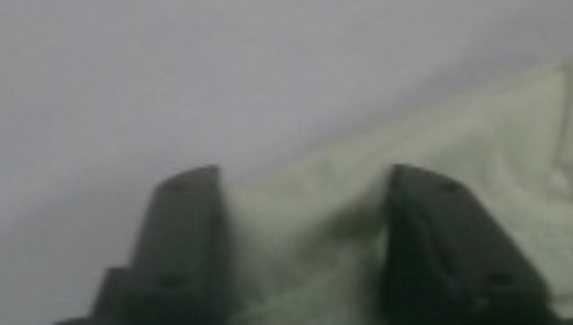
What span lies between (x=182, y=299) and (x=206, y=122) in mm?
57

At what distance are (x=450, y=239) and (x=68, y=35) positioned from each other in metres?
0.075

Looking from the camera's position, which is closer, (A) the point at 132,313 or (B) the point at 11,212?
(A) the point at 132,313

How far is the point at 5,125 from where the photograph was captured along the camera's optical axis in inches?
4.37

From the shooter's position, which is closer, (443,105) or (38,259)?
(38,259)

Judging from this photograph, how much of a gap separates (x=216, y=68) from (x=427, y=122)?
0.124ft

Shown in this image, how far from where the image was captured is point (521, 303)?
72mm

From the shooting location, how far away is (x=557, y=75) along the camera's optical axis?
5.88 inches

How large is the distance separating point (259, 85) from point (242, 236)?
0.145 ft

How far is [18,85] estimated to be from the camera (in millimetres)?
115

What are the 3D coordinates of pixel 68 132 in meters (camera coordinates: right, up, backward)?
(-0.035, 0.005, -0.114)

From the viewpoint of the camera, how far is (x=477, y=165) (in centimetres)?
12.5

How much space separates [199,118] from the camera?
123 millimetres

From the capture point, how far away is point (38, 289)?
10.0 centimetres

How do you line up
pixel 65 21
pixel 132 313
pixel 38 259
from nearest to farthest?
pixel 132 313 → pixel 38 259 → pixel 65 21

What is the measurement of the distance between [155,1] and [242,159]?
3.5 centimetres

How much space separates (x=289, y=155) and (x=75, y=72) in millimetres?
38

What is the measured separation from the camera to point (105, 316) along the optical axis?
0.239 ft

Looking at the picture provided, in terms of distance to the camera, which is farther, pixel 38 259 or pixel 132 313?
pixel 38 259

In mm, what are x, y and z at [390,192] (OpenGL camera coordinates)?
(14, -4, -98)

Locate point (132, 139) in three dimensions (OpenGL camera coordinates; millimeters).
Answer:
(-25, 4, -117)

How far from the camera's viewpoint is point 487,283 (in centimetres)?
7.4

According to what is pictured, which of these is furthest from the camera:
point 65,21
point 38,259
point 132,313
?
point 65,21
